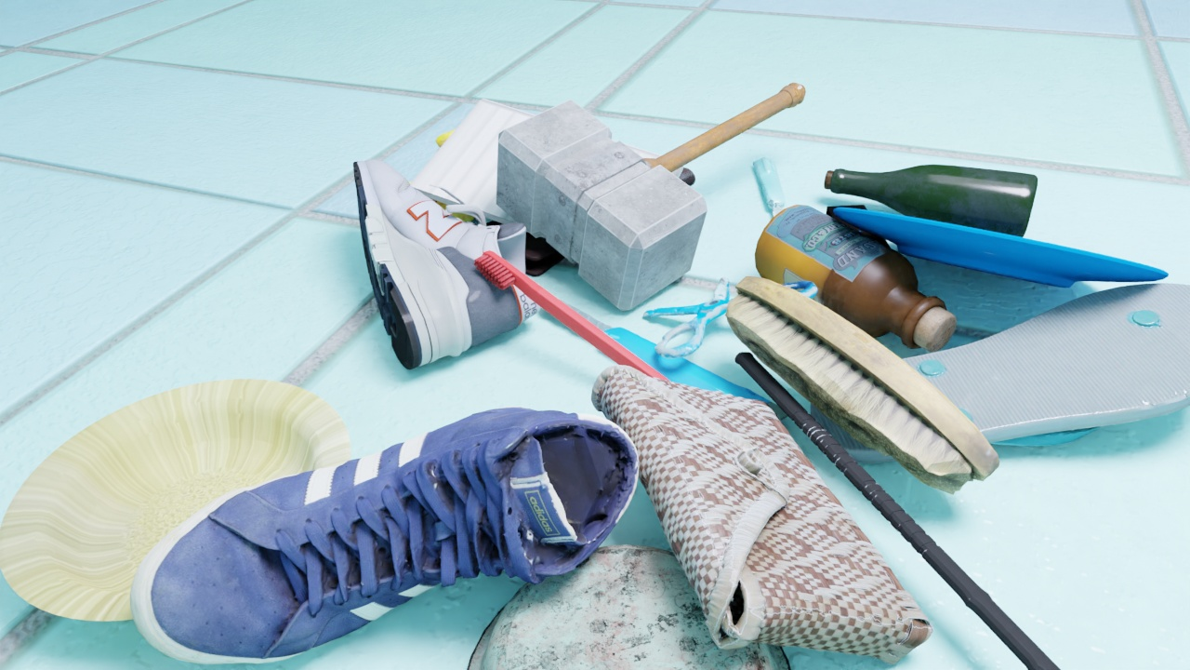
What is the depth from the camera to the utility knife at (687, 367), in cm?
61.0
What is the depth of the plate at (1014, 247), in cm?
62.3
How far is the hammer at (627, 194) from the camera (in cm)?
74.3
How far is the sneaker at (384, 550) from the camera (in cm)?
40.3
